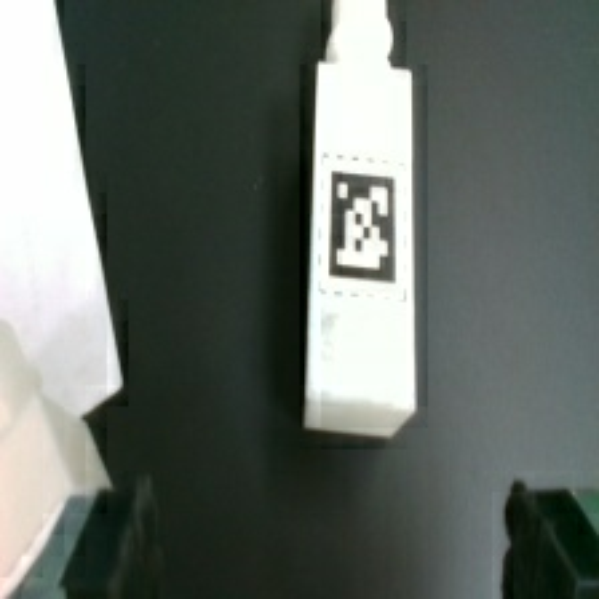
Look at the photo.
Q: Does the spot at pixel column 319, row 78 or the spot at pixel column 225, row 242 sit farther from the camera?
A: the spot at pixel column 225, row 242
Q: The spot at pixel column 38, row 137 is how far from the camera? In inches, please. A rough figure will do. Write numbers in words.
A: six inches
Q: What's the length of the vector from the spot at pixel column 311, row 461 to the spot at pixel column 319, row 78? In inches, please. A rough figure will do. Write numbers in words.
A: three inches
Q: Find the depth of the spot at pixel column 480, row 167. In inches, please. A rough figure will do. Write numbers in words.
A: seven inches
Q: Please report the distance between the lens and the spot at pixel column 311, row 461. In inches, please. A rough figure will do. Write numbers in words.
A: six inches
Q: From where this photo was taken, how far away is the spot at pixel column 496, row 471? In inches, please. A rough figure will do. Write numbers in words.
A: six inches
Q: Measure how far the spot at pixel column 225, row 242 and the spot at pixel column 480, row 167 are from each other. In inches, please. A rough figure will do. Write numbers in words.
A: four inches
